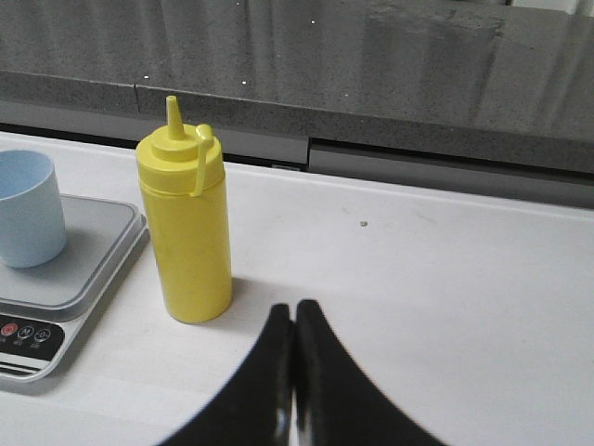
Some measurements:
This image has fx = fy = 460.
Is point (495, 292) nearer the camera than point (265, 361) is? Reply YES or NO.
Answer:
NO
Which would the camera see as farther away: point (102, 422) or point (588, 122)? Answer in a sentence.
Answer:
Of point (102, 422) and point (588, 122), the more distant from the viewpoint is point (588, 122).
How far is point (366, 306) from where the picture was taken? Answer in a sentence.
Answer:
Point (366, 306) sits 17.0 in from the camera.
Estimate how far from the lens point (562, 147) is. Answer in a sentence.
Answer:
The distance between the lens and point (562, 147) is 20.4 in.
How far does point (129, 414) lie from the point of view of this shot? Answer in a sentence.
Answer:
Along the camera's viewing axis, point (129, 414) is 13.4 in out.
How distant is point (495, 292) from point (102, 422)? Answer in a sentence.
Answer:
The vector from point (102, 422) to point (495, 292) has a length of 14.4 in.
Distance from point (265, 361) to point (588, 122)? Answer in a sentence.
Answer:
Taking depth into account, point (588, 122) and point (265, 361) are 23.7 in apart.
So how far is point (129, 414) from point (562, 147)? Answer in a sentence.
Answer:
Point (129, 414) and point (562, 147) sit about 20.1 in from each other.
